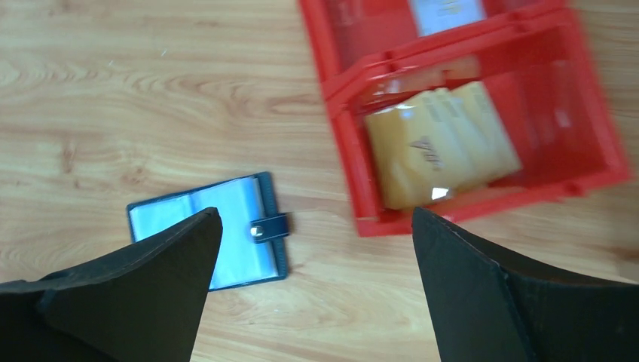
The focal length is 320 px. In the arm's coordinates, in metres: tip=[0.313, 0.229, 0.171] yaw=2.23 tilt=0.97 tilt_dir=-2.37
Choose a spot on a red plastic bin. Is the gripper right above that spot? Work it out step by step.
Red plastic bin: at (524, 44)
Going straight down, the gripper lands at: (339, 212)
Gap right in the picture: about 0.142 m
Gap up in the picture: about 0.121 m
Picture right, in the arm's axes = (cos(yaw), sin(yaw)) = (cos(2.23), sin(2.23)) = (-0.612, 0.790)
Picture up, in the arm's axes = (-sin(yaw), cos(yaw)) = (-0.790, -0.612)
Move = gap right * picture right + gap up * picture up = 0.142 * (-0.612, 0.790) + 0.121 * (-0.790, -0.612) = (-0.182, 0.038) m
Target = tip + move = (0.313, 0.229) + (-0.182, 0.038) = (0.131, 0.267) m
Distance to move = sqrt((-0.182)^2 + 0.038^2) = 0.186 m
Lined up (within 0.02 m)? 0.186 >= 0.02, so no
